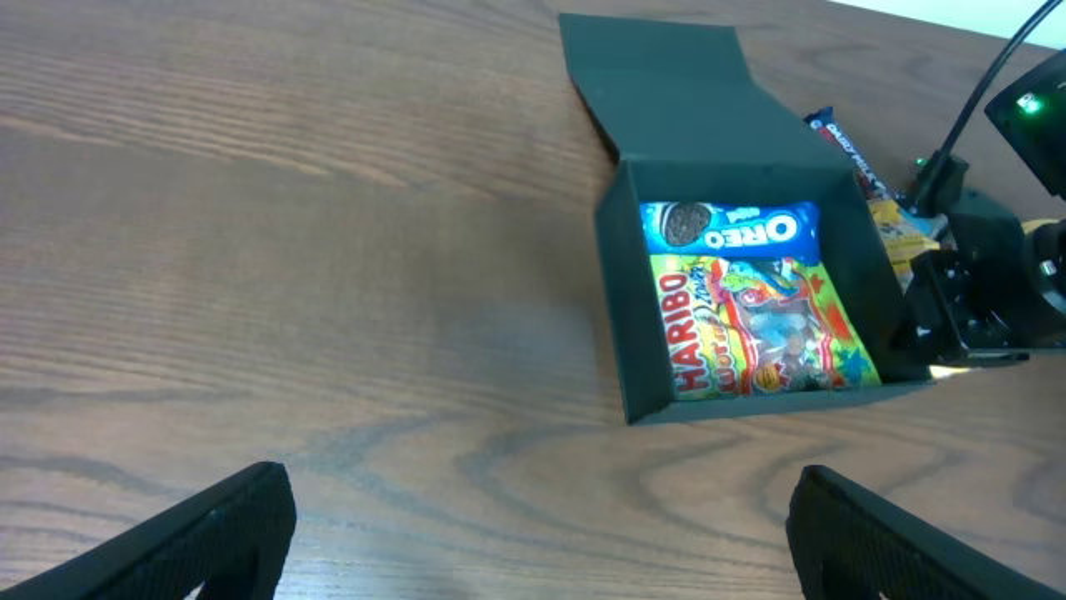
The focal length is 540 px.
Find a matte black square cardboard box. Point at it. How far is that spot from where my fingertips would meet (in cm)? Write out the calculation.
Where the fingertips would meet: at (531, 492), depth: about 9.5 cm
Matte black square cardboard box: at (705, 140), depth: about 44.5 cm
Forward = object depth - fingertip depth = 44.5 - 9.5 = 35.0 cm
Right of the fingertips: about 14.0 cm
Down from the fingertips: about -16.5 cm
Total distance = sqrt(forward^2 + right^2 + down^2) = sqrt(35.0^2 + 14.0^2 + (-16.5)^2) = 41.1 cm
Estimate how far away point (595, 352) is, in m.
0.417
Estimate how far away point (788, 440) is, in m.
0.416
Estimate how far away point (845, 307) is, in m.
0.429
